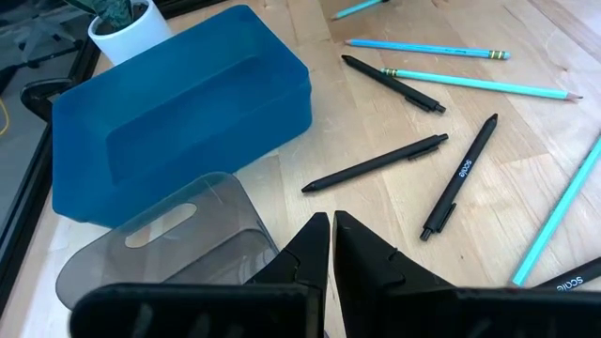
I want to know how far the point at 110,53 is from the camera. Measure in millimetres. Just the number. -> 413
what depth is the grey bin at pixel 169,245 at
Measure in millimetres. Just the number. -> 249
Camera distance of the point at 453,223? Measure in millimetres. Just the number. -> 244
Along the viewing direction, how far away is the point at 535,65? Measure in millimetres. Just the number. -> 312
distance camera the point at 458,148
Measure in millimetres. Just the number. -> 279
